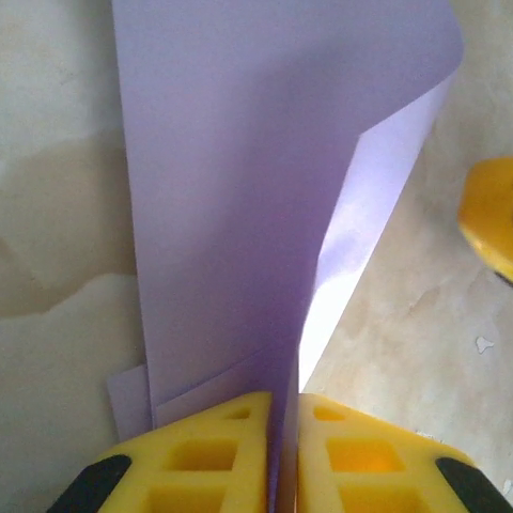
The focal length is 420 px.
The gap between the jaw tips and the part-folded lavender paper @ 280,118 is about 6.8 cm.
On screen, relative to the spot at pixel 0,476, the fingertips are higher.
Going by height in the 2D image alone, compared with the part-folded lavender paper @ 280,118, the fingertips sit lower.
